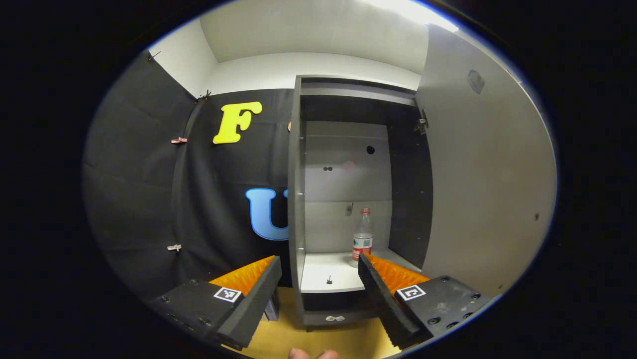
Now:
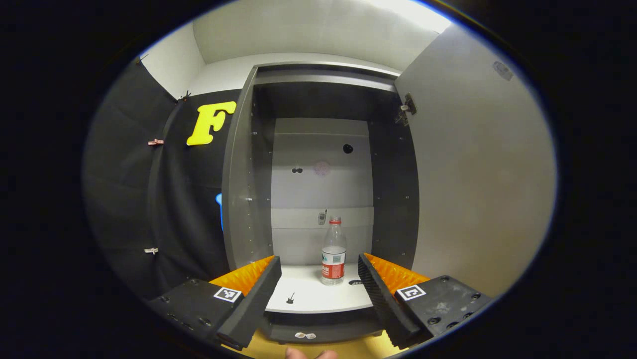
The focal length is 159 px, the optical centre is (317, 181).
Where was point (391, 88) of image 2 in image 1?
[412, 102]
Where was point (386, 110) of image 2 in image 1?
[406, 119]
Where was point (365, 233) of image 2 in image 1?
[385, 223]
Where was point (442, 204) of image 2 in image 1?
[448, 197]
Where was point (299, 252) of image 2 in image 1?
[329, 241]
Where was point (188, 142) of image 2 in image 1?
[214, 141]
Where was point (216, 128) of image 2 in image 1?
[243, 128]
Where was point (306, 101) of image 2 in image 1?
[338, 110]
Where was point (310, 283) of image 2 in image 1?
[340, 267]
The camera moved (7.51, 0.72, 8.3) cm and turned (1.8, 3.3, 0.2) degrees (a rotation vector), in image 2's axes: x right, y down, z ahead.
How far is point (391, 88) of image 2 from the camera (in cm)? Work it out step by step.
Match in image 1: (412, 102)
Lens distortion: too large to triangulate
Depth ~ 31.1 cm
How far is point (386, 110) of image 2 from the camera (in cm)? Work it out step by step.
Match in image 1: (406, 119)
Lens distortion: too large to triangulate
Depth ~ 39.7 cm
